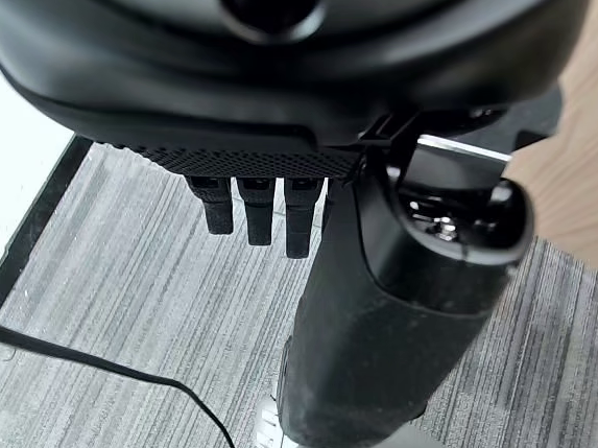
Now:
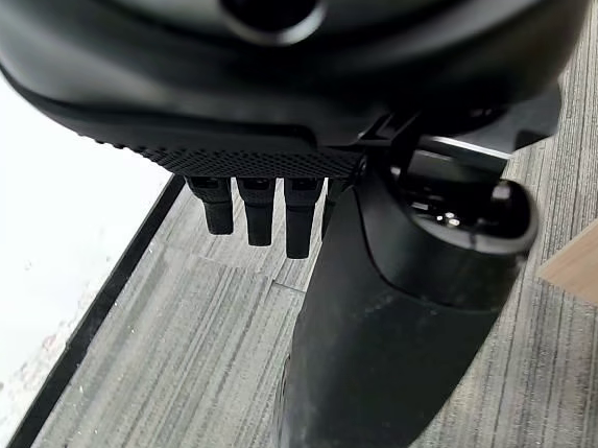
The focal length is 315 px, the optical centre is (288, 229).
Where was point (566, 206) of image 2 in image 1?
hidden
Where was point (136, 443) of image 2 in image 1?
[84, 338]
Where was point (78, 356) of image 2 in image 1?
[20, 262]
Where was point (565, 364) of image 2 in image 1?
hidden
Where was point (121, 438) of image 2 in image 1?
[69, 334]
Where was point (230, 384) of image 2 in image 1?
[174, 285]
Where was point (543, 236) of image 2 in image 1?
hidden
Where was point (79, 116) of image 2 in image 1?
on the gripper
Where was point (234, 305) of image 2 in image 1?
[178, 214]
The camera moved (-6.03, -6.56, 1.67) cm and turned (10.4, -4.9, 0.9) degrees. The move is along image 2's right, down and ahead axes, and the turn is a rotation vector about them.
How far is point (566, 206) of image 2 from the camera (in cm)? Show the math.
In image 1: hidden, so can't triangulate
Depth ≈ 64.2 cm
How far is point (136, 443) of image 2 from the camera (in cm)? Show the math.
In image 1: (84, 338)
Lens distortion: small
Without the rotation = (84, 338) rotated by (-10.4, 4.9, -0.9) degrees = (108, 402)
Parallax in y = 402 - 443 = -41 px
Pixels from centre = 402 - 229 = 173 px
Depth = (focal length · move down - pixels from centre · move ahead) / parallax = (315 · (-6.56) - 173 · 1.67) / (-41) = (-2066.4 - 288.91) / (-41) = -2355.31 / (-41) = 57.4 cm
